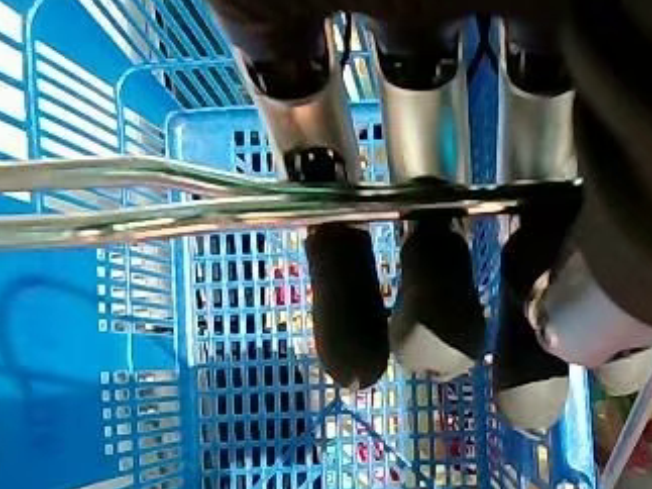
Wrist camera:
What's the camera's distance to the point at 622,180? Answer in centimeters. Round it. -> ~7 cm
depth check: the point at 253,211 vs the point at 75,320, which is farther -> the point at 75,320
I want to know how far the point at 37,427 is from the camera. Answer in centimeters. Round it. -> ~34 cm
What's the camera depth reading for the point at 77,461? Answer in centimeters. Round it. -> ~37 cm
